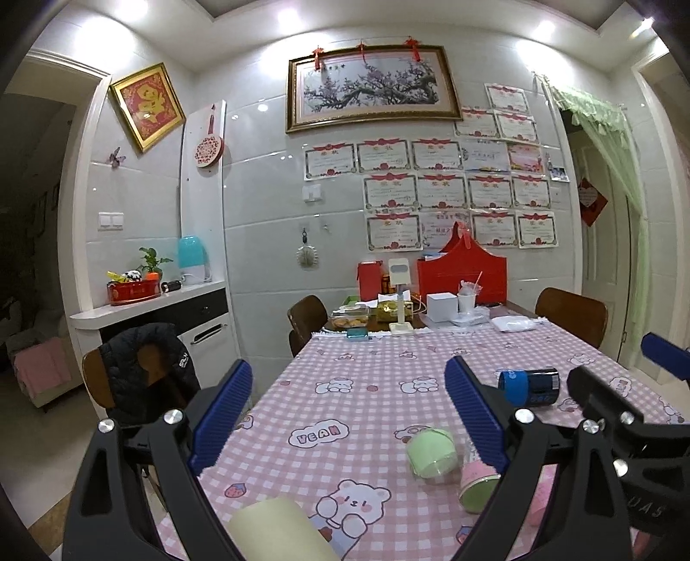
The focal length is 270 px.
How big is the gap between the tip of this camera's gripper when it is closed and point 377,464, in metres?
0.26

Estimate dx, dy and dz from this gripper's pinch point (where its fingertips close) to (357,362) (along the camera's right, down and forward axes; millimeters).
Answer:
(25, 146, 510)

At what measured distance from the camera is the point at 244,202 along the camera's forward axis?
1.39 metres

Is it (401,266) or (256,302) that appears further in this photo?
(256,302)

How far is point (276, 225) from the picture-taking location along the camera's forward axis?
1.38 meters

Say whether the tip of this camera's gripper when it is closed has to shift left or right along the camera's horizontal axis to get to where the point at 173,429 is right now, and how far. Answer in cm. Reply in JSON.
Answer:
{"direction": "left", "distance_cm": 5.3}

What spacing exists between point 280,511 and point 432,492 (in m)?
0.18

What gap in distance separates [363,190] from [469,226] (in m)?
0.57

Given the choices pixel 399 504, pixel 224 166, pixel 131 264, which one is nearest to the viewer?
pixel 399 504

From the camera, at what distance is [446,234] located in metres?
1.25

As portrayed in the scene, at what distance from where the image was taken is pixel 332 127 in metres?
1.25

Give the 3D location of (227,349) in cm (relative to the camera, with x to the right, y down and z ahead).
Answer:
(-69.7, 35.2, 140.7)

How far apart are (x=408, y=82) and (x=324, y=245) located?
105.3 centimetres

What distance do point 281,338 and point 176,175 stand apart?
4.139 feet

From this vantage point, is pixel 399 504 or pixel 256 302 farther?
pixel 256 302

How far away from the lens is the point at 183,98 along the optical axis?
122.5 centimetres

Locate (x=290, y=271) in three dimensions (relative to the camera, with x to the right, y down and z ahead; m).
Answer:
(-0.304, -0.095, 1.406)

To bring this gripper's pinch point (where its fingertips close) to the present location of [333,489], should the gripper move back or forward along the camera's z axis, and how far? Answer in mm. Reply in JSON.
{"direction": "forward", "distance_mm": 129}

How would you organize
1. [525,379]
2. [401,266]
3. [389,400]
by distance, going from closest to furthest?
1. [525,379]
2. [389,400]
3. [401,266]

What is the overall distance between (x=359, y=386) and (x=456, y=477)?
299 millimetres

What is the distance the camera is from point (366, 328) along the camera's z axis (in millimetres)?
898

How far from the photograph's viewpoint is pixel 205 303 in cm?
126.3

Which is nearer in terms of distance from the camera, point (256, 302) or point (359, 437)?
point (359, 437)

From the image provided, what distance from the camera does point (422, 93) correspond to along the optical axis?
44.13 inches

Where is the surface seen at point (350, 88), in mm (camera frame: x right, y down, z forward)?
(20, -1113, 1173)

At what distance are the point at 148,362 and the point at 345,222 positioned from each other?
1091mm

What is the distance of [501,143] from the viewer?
111.3 centimetres
